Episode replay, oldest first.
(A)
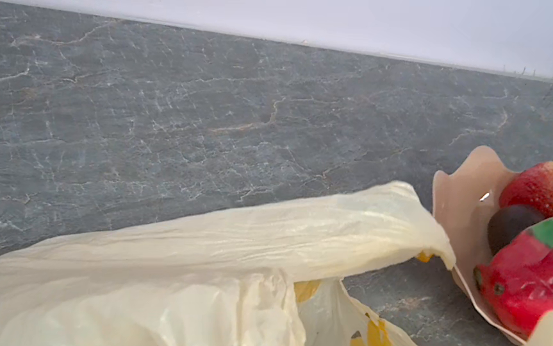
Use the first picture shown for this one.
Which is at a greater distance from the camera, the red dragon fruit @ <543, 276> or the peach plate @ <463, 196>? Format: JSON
{"value": "peach plate"}
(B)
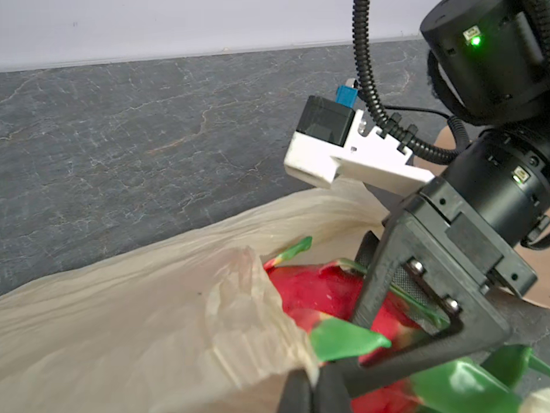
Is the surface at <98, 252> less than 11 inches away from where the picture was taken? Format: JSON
{"value": false}
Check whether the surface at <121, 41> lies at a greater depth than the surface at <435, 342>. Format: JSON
{"value": true}
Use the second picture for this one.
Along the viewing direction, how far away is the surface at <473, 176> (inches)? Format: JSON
{"value_in": 8.3}
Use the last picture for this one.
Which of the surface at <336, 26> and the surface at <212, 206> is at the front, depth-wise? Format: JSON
{"value": "surface at <212, 206>"}
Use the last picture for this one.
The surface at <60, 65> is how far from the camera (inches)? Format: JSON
{"value_in": 22.9}
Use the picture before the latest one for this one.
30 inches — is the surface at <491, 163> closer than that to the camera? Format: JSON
{"value": true}
